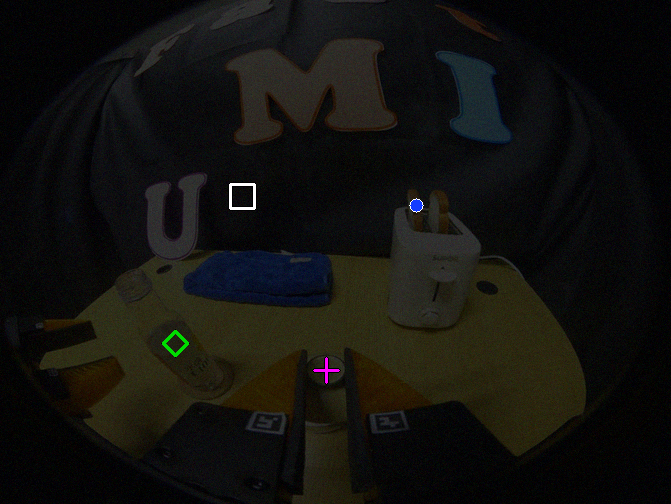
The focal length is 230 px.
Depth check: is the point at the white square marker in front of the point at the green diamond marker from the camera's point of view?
no
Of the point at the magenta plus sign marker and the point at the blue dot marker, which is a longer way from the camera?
the point at the blue dot marker
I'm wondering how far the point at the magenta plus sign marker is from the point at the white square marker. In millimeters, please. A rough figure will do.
582mm
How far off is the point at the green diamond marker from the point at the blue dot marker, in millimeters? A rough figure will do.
399mm
